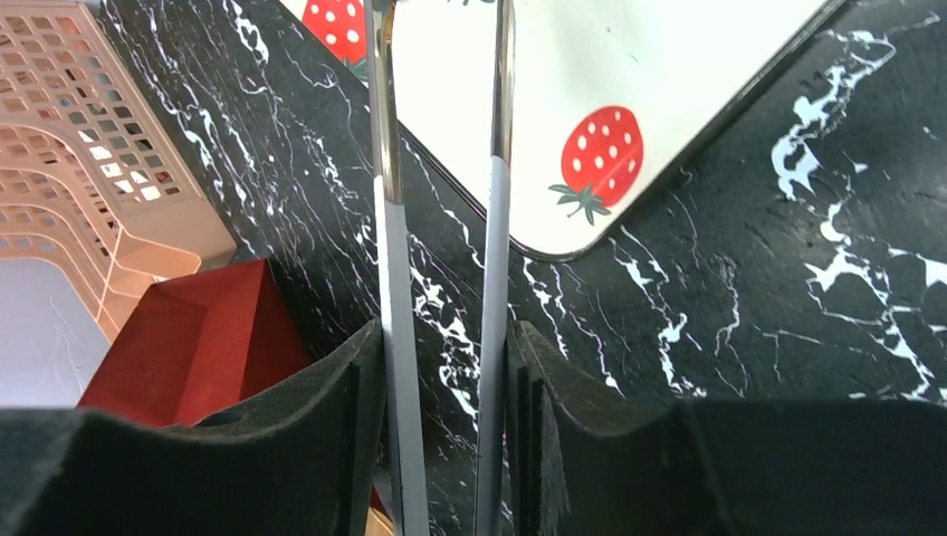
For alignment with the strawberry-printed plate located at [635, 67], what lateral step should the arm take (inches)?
right 3.4
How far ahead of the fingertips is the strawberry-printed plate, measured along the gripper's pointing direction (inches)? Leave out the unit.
5.2
